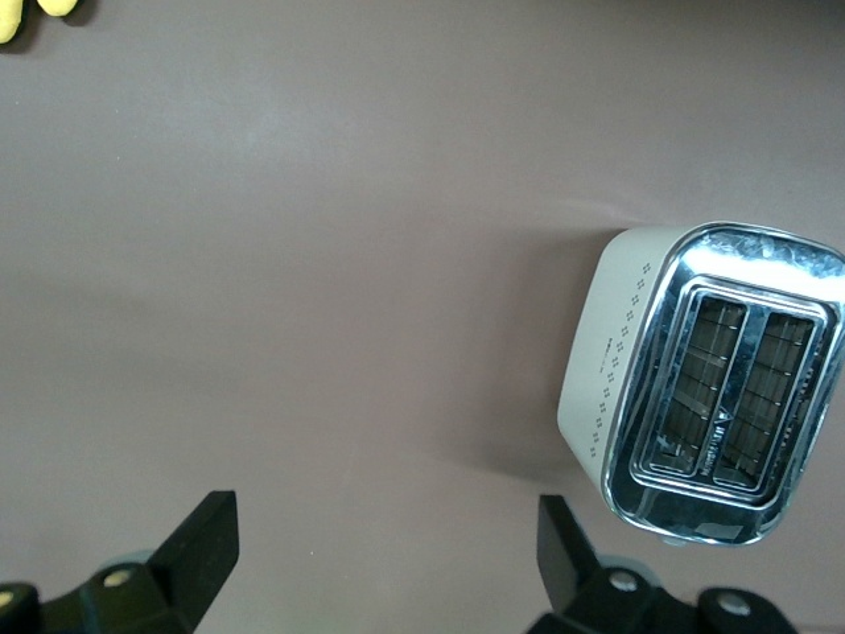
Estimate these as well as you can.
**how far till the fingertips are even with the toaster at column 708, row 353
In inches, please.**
9.2 in

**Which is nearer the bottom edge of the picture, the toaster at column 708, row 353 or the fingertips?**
the fingertips

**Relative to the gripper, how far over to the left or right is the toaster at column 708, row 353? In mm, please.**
right 235 mm

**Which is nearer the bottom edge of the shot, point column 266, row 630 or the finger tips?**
point column 266, row 630

